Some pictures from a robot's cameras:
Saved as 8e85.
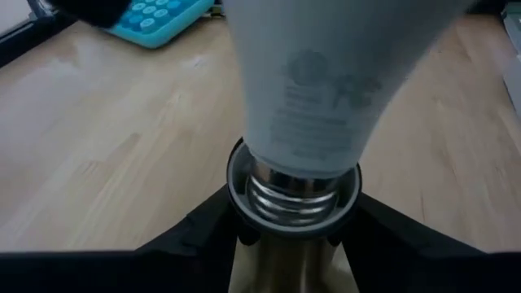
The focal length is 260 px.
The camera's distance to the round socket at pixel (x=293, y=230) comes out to 7.9 cm.
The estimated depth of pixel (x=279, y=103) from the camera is 6.1 cm.
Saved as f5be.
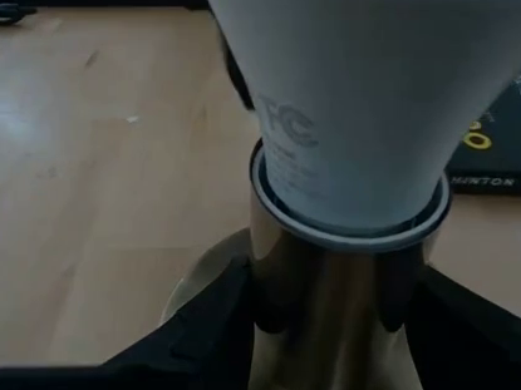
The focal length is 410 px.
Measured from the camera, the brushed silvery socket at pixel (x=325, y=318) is 8.1 cm away.
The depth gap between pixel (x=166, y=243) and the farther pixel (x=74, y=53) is 12.6 cm.
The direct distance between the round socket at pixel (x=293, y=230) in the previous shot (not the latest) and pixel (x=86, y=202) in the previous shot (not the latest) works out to 14.7 cm.
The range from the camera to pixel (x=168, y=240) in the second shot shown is 16.3 cm.
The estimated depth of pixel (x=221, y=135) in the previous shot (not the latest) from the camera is 19.1 cm.
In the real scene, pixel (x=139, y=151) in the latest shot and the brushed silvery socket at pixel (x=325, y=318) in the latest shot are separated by 15.1 cm, point to point.
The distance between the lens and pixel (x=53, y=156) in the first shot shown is 19.1 cm.
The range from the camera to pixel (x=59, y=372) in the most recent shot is 3.7 cm.
